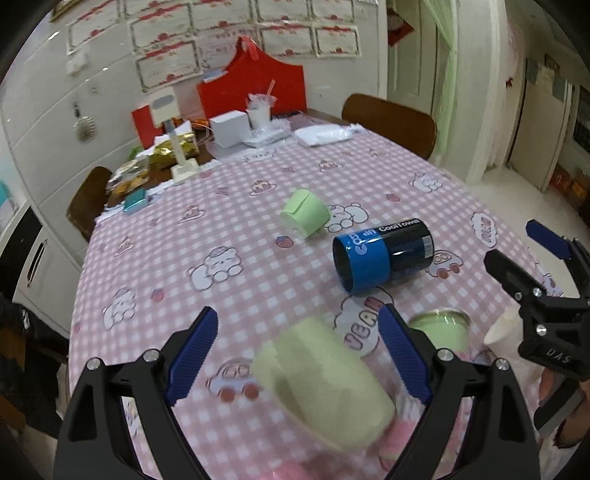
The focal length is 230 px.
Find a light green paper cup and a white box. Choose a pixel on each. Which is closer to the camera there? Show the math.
Light green paper cup: at (304, 214), depth: about 28.9 cm
White box: at (230, 127), depth: about 57.1 cm
Compare the depths: 28.9 < 57.1
Closer to the camera: light green paper cup
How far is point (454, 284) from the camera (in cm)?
24.6
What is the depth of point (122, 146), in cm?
71.9
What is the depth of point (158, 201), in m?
0.44
